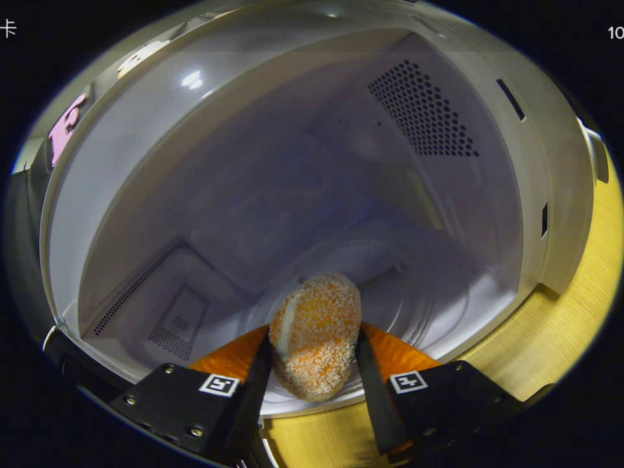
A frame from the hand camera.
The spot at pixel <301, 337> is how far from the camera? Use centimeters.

10.2 cm

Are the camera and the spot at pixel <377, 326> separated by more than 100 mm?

yep

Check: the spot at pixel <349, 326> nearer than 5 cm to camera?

nope

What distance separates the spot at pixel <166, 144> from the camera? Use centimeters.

8.6 cm

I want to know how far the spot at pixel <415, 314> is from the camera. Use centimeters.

13.6 cm

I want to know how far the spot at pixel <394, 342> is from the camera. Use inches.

3.6 in

